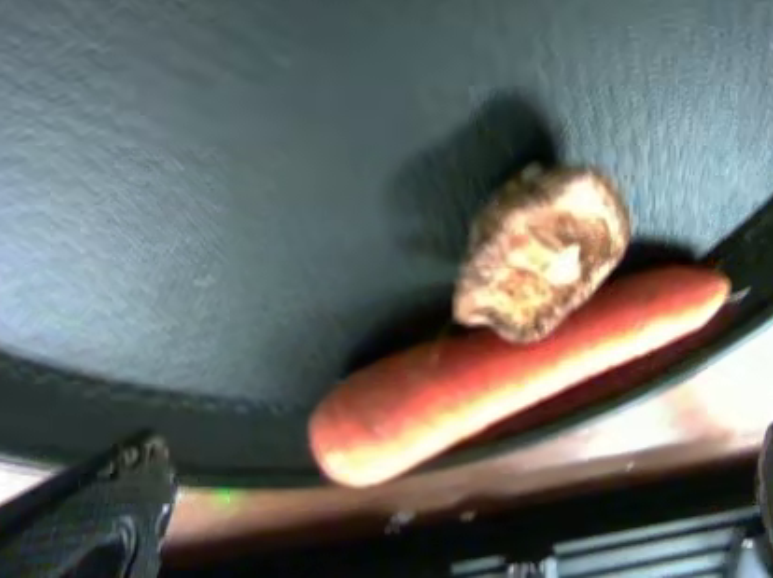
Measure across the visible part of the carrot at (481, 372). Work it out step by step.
Actual size ≈ 12.8 cm
Edge pixels: (313, 454), (696, 268)
Size in pixels = sqrt((696 - 313)^2 + (454 - 268)^2) = 426 px
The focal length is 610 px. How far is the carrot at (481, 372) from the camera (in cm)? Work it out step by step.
Depth = focal length * actual size / size in pixels = 610 * 12.8 / 426 = 18.3 cm
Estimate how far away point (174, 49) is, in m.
0.13
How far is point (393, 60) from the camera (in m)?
0.14
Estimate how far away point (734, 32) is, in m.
0.15
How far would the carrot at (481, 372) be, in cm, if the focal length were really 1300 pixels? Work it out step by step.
Depth = focal length * actual size / size in pixels = 1300 * 12.8 / 426 = 39.1 cm
